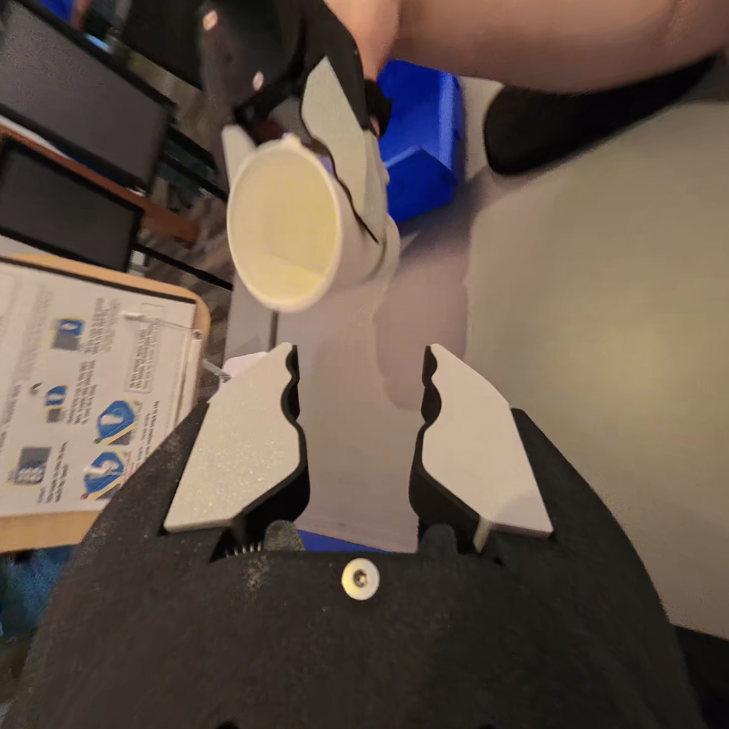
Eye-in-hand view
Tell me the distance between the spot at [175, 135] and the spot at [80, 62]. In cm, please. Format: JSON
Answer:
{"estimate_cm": 174.3}
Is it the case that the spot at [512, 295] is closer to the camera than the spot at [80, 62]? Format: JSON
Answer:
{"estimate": true}
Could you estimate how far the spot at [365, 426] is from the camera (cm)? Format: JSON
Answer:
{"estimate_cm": 40.3}
